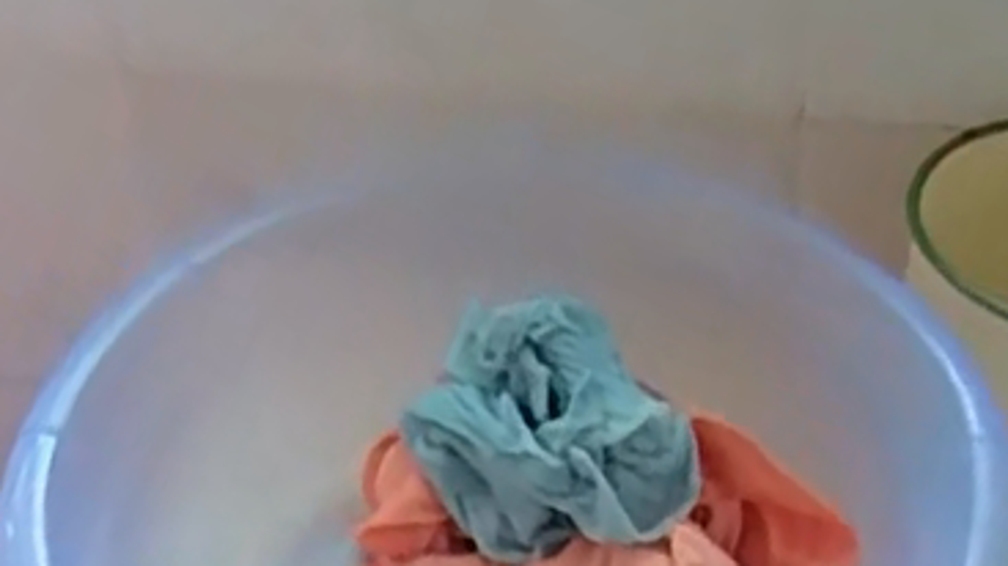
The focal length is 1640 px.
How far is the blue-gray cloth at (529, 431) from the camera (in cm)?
57.9
